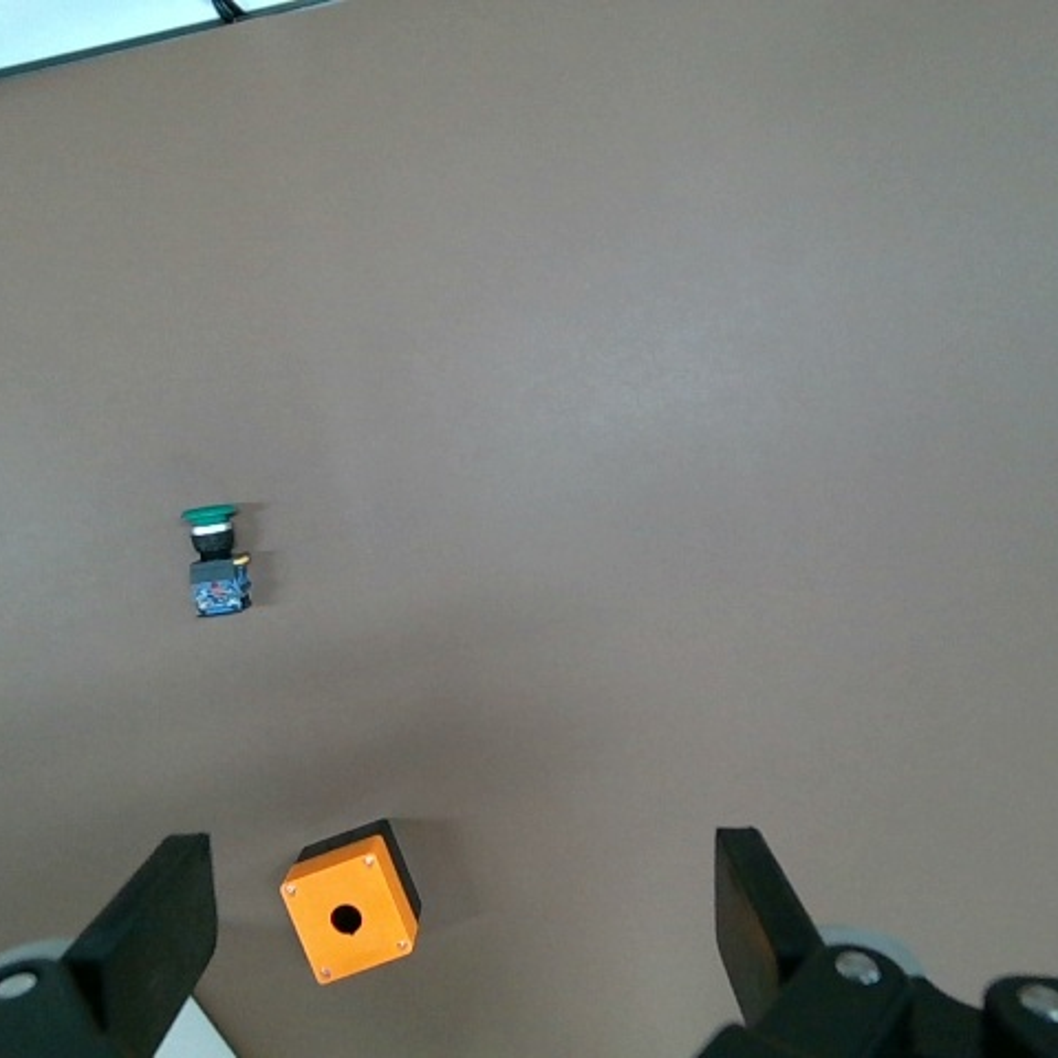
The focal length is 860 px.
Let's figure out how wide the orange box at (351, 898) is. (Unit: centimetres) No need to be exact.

8

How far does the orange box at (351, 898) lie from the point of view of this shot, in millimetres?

590

